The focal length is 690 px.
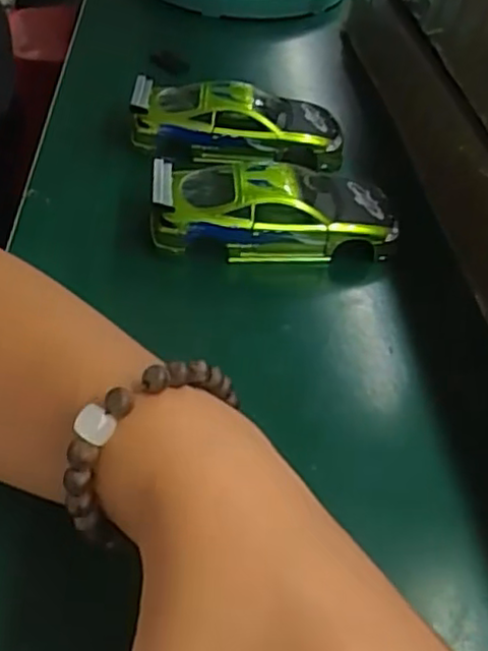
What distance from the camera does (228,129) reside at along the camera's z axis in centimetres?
39.8

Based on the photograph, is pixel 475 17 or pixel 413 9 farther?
pixel 413 9

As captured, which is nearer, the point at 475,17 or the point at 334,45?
the point at 475,17

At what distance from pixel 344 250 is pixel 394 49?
0.684ft

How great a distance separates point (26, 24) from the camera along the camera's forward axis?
1.19 m

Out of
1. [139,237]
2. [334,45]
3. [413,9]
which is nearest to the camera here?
[139,237]

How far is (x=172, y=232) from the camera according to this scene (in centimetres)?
33.5

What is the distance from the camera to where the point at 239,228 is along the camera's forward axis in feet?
1.10

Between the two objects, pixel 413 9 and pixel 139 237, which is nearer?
pixel 139 237

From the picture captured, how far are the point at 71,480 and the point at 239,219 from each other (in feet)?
0.60

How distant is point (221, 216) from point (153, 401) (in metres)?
0.16

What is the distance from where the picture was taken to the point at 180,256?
350 mm

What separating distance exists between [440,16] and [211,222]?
204mm

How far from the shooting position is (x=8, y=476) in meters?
0.23

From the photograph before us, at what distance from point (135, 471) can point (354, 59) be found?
44.0cm

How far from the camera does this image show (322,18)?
1.900 feet

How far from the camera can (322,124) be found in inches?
16.38

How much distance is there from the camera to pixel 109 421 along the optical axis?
0.595 feet

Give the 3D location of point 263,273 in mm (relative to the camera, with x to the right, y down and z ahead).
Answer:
(10, -28, 357)

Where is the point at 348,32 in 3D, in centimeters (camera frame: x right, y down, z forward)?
(8.5, -24.1, 55.0)

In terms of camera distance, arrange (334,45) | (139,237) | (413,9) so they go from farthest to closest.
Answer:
(334,45), (413,9), (139,237)

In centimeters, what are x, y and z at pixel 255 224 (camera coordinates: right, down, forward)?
(0.6, -5.0, 33.4)

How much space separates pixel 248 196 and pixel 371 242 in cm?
6.7
